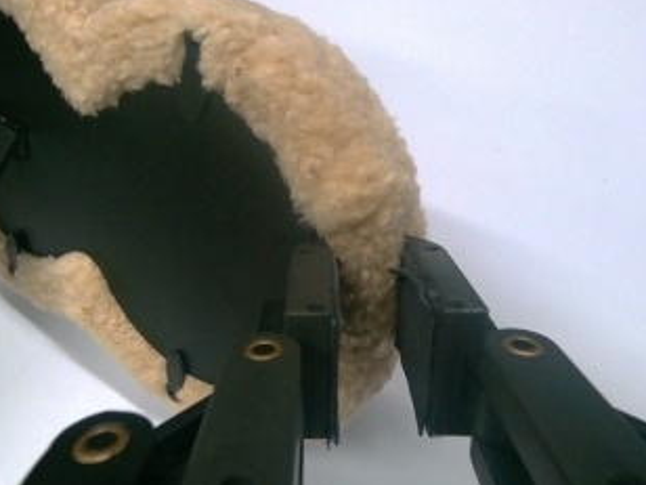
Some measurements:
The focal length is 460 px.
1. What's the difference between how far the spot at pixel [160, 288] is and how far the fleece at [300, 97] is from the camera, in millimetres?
about 53 millimetres
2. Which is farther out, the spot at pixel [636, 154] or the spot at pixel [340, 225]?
the spot at pixel [636, 154]
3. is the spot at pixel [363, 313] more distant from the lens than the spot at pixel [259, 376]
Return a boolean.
true
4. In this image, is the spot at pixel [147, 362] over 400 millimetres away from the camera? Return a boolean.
false
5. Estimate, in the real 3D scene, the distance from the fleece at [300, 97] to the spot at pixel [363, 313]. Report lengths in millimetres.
about 47 millimetres
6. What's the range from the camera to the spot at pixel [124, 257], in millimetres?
about 144 millimetres
